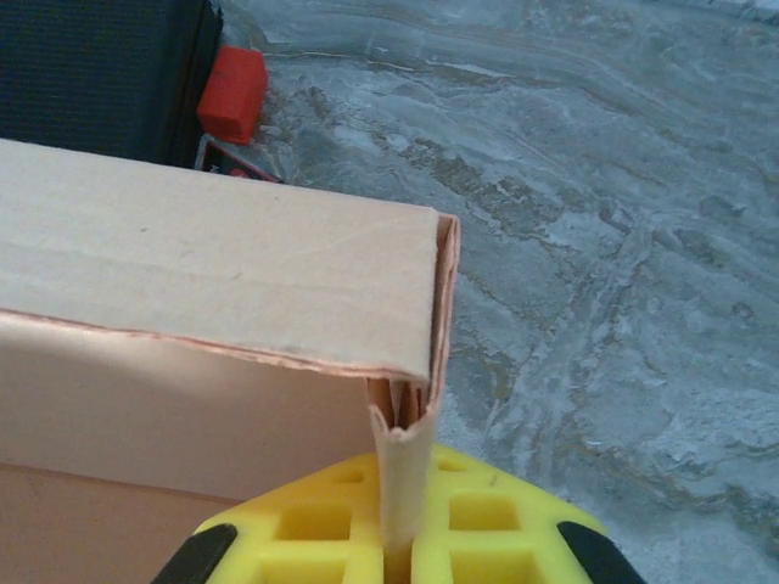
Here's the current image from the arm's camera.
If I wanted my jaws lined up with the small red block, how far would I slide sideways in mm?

left: 108 millimeters

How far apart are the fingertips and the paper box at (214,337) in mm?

48 millimeters

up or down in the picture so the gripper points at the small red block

up

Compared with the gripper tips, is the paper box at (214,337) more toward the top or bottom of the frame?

top

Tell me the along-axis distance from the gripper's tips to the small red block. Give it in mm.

276 millimeters

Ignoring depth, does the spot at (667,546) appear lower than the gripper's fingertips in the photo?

yes

